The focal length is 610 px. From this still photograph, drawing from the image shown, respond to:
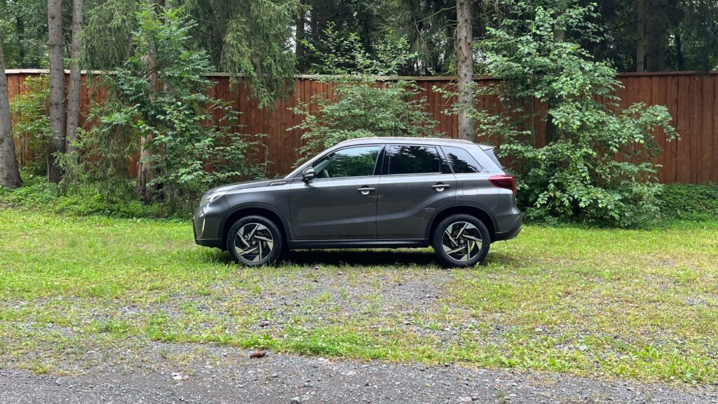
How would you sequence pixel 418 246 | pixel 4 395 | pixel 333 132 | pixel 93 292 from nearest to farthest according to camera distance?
1. pixel 4 395
2. pixel 93 292
3. pixel 418 246
4. pixel 333 132

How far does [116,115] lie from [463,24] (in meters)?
7.41

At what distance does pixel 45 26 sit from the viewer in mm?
21562

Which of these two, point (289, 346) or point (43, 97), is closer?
point (289, 346)

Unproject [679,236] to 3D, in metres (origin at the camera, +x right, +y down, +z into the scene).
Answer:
(5.67, 0.61, 10.84)

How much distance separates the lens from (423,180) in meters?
7.84

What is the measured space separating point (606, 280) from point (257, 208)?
430 cm

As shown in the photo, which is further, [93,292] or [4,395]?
[93,292]

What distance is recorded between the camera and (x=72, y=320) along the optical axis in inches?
204

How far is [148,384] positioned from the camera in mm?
3848

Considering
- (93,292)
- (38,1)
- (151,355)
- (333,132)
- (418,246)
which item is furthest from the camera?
(38,1)

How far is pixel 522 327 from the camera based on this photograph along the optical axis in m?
5.07

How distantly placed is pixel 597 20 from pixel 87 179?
1380 centimetres

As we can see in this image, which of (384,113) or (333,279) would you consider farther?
(384,113)

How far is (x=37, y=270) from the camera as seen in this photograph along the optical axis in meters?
7.35

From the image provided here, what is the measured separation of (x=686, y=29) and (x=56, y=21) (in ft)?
49.2

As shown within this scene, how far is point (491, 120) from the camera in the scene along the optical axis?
13867 mm

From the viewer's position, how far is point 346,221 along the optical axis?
7.77 meters

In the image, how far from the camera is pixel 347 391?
12.4 feet

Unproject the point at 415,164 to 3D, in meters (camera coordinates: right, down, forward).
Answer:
(0.74, -0.49, 8.00)

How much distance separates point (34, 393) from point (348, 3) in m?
20.7

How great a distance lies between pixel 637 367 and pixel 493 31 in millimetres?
9068

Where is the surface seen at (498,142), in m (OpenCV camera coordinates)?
(3.16, -1.34, 13.84)
